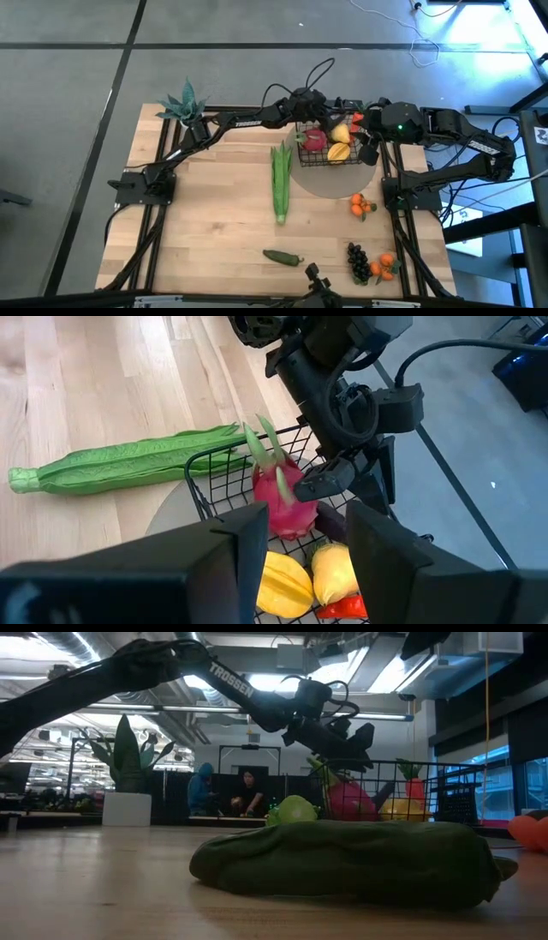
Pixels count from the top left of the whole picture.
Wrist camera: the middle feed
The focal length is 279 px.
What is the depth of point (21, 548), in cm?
34.8
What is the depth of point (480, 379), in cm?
212.7
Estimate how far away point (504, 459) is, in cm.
176.3
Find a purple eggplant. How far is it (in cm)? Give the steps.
Pixel: (331, 520)
Edges: (323, 534), (339, 513)
Span in the image = √((339 − 323)² + (534 − 513)²) = 26 px
Real span ≈ 3.9 cm
Distance = focal length × real span ÷ span in the image = 279 × 3.9 ÷ 26 = 41.8 cm
